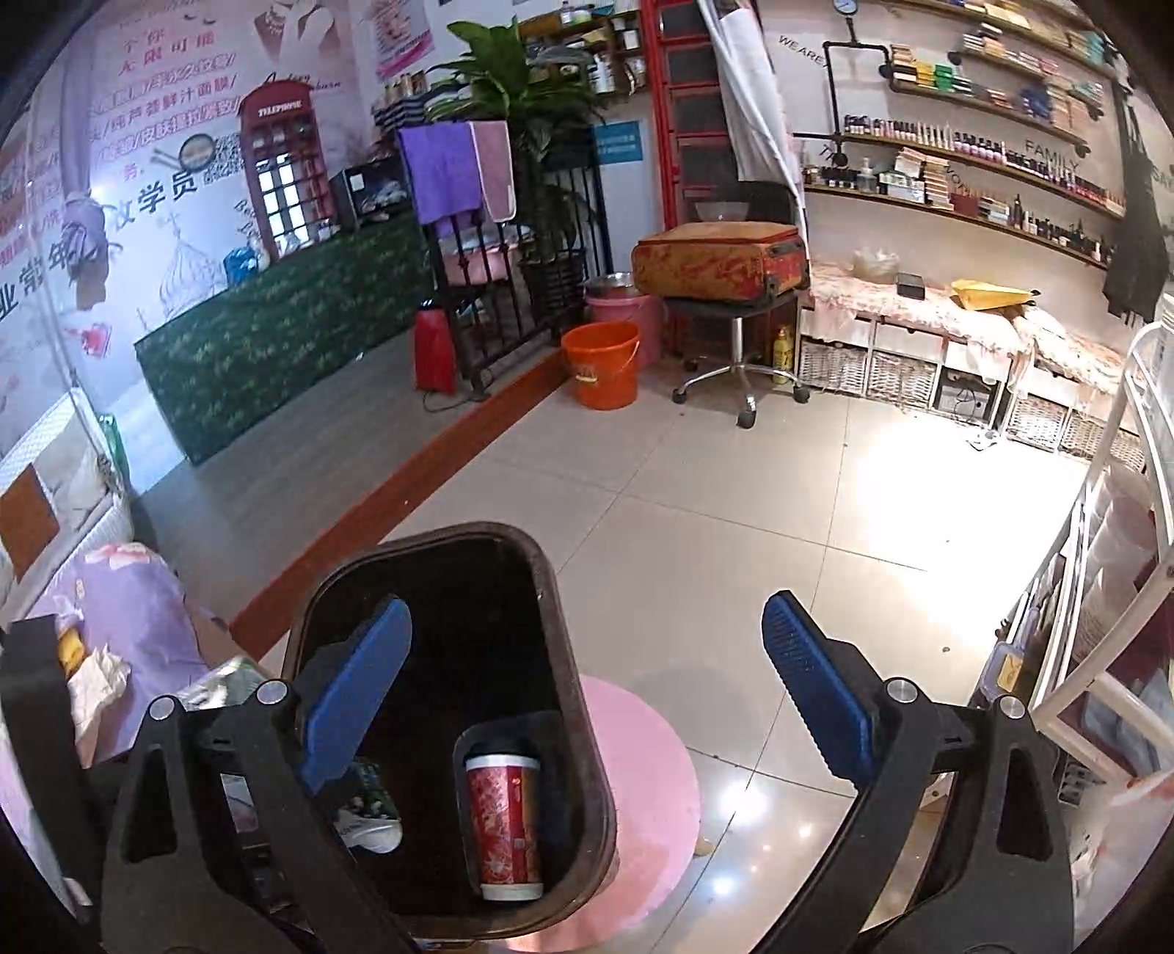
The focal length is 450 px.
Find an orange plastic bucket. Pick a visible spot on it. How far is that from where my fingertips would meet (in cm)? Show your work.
Where the fingertips would meet: at (596, 600), depth ~ 12.9 cm
Orange plastic bucket: at (613, 352), depth ~ 153.1 cm
Forward = object depth - fingertip depth = 153.1 - 12.9 = 140.2 cm
Right of the fingertips ~ 7.3 cm
Down from the fingertips ~ -46.3 cm
Straight-line distance = sqrt(forward**2 + right**2 + down**2) = sqrt(140.2**2 + 7.3**2 + (-46.3)**2) = 147.8 cm
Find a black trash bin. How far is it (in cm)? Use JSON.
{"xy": [491, 674], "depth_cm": 42.1}
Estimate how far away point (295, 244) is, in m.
2.10
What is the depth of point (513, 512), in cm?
129.2
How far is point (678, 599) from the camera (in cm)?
96.7
